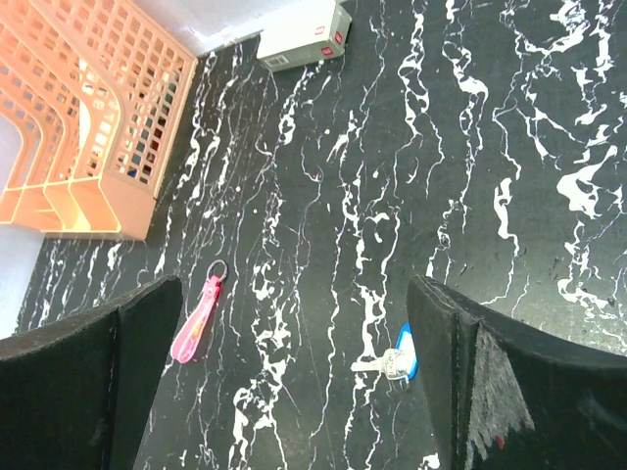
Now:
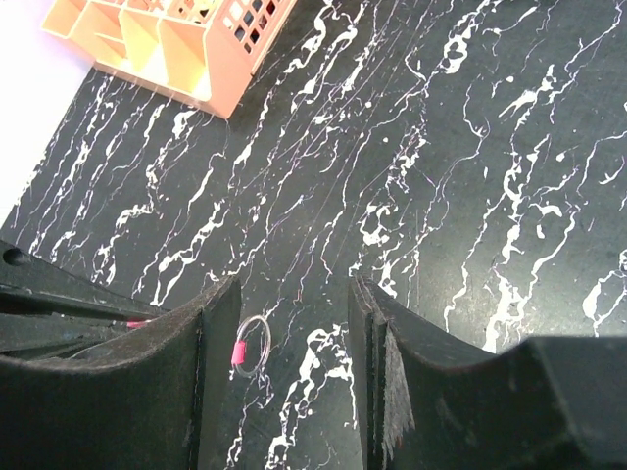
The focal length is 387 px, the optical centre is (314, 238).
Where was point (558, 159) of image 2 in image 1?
[375, 176]
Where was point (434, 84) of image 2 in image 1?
[278, 156]
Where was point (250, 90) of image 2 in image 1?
[156, 211]
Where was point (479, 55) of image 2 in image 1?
[303, 123]
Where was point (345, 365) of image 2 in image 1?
[266, 413]
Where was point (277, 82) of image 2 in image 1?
[174, 197]
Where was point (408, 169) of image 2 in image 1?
[275, 227]
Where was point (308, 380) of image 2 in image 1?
[241, 439]
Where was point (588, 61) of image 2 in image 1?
[373, 99]
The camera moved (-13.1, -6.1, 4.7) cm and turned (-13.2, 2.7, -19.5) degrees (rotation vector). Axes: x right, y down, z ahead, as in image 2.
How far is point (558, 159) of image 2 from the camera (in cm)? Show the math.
Same point in image 1: (375, 176)
Lens distortion: small
With the camera's turn undone = (375, 176) rotated by (13.2, -2.7, 19.5) degrees = (393, 105)
Parallax in x = 393 - 558 = -165 px
Pixels from centre = 393 - 314 = 79 px
Depth = (focal length * move right - pixels from centre * move ahead) / parallax = (387 * (-13.1) - 79 * 4.7) / (-165) = (-5069.7 - 371.3) / (-165) = -5441 / (-165) = 33.0 cm
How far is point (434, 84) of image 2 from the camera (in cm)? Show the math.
Same point in image 1: (278, 156)
Lens distortion: small
With the camera's turn undone = (278, 156) rotated by (13.2, -2.7, 19.5) degrees = (304, 46)
Parallax in x = 304 - 434 = -130 px
Pixels from centre = 304 - 314 = -10 px
Depth = (focal length * move right - pixels from centre * move ahead) / parallax = (387 * (-13.1) - (-10) * 4.7) / (-130) = (-5069.7 - (-47)) / (-130) = -5022.7 / (-130) = 38.6 cm
